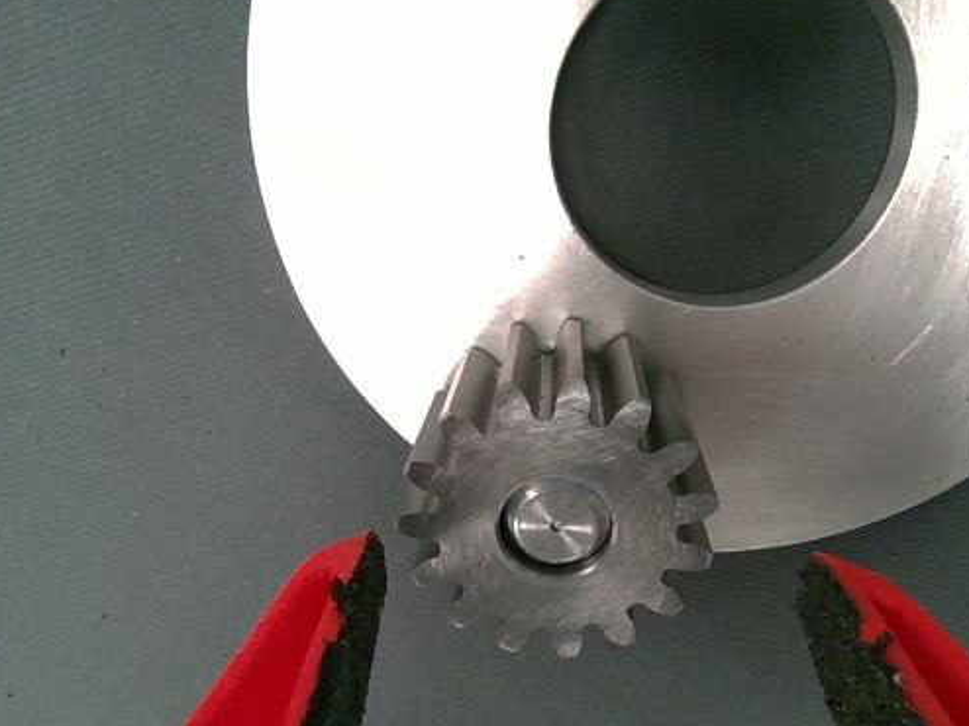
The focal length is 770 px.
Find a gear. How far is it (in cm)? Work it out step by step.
Pixel: (556, 469)
Opposite edges: (500, 362), (601, 628)
Size in pixels = sqrt((601 - 500)^2 + (628 - 362)^2) = 285 px
Real size: about 3.9 cm
Distance = focal length * real size / size in pixels = 770 * 3.9 / 285 = 10.5 cm
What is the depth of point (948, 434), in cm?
11.9
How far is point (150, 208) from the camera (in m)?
0.118
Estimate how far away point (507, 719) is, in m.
0.154
